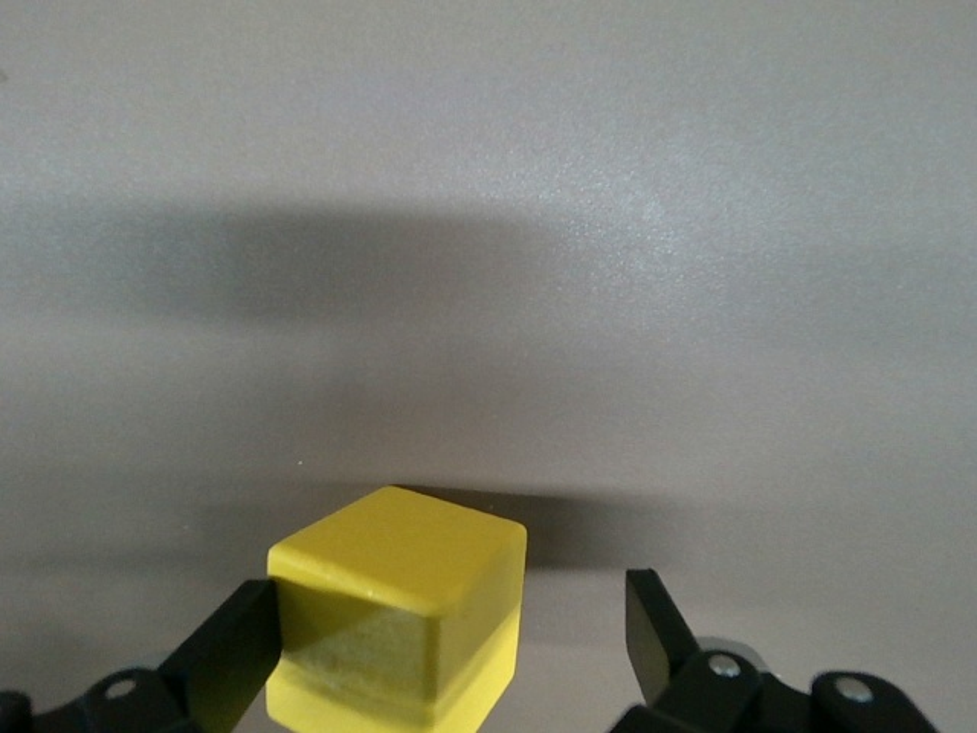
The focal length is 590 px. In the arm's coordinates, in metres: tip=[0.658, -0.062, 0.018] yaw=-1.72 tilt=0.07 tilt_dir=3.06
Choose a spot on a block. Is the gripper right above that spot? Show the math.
Block: pixel (400, 619)
Going straight down, the gripper lands at: (453, 583)
Error right in the image ≈ -0.010 m
Error up in the image ≈ 0.012 m (measured parallel to the ground, though from here the point appears below the landing spot)
Image right, in the arm's axes = (cos(yaw), sin(yaw)) = (cos(-1.72), sin(-1.72)) = (-0.149, -0.989)
Image up, in the arm's axes = (-sin(yaw), cos(yaw)) = (0.989, -0.149)
Move = error right · image right + error up · image up = -0.010 · (-0.149, -0.989) + 0.012 · (0.989, -0.149) = (0.013, 0.008) m
New position = tip + move = (0.658, -0.062) + (0.013, 0.008) = (0.671, -0.054) m
Length of the move = √(0.013² + 0.008²) = 0.015 m
Lined up (within 0.02 m)? 0.015 < 0.02, so yes
